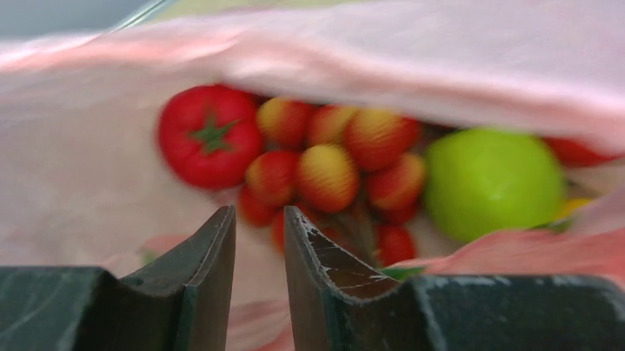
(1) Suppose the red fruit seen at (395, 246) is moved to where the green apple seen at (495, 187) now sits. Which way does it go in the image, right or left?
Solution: Right.
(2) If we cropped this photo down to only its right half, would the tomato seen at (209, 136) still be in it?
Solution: No.
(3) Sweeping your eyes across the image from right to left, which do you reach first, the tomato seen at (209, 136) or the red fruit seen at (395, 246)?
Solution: The red fruit.
